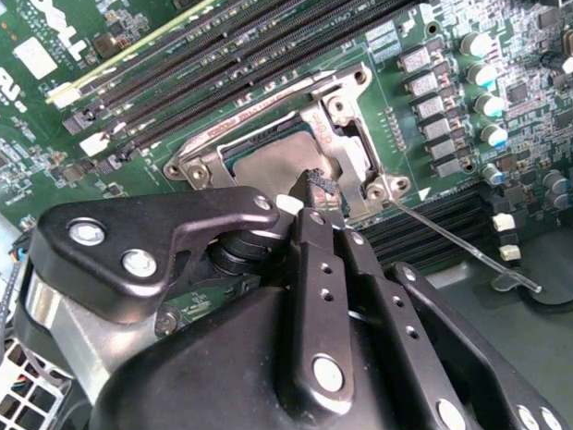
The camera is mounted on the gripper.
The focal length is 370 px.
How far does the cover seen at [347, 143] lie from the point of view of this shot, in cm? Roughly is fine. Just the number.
16
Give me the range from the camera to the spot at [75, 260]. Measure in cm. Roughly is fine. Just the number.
6
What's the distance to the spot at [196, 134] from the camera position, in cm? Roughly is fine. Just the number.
16
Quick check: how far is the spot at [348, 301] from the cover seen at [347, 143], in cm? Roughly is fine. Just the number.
8
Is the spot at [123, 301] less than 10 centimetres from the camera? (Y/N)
Y.
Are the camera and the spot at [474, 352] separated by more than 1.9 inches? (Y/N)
Y.
